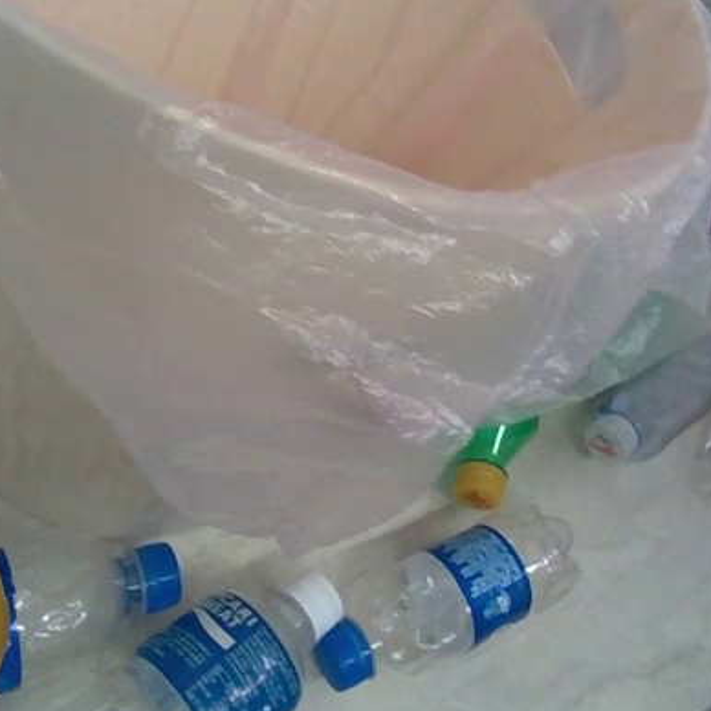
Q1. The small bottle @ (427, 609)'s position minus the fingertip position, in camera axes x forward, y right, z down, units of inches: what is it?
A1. (10.5, 1.3, 4.2)

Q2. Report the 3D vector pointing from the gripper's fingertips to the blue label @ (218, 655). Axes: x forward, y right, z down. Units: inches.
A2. (8.0, -2.3, 4.0)

